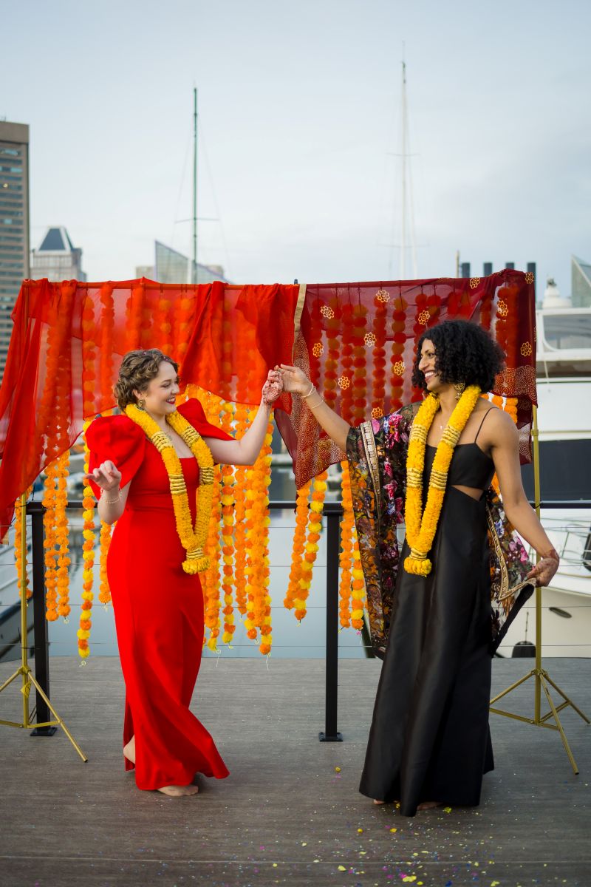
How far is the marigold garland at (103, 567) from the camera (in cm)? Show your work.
Edges: (106, 523), (104, 604)
Real span ≈ 34.2 cm
Span in the image = √((106 − 104)² + (604 − 523)²) = 81 px
Focal length ≈ 760 px
Depth = focal length × real span / span in the image = 760 × 34.2 / 81 = 320.9 cm
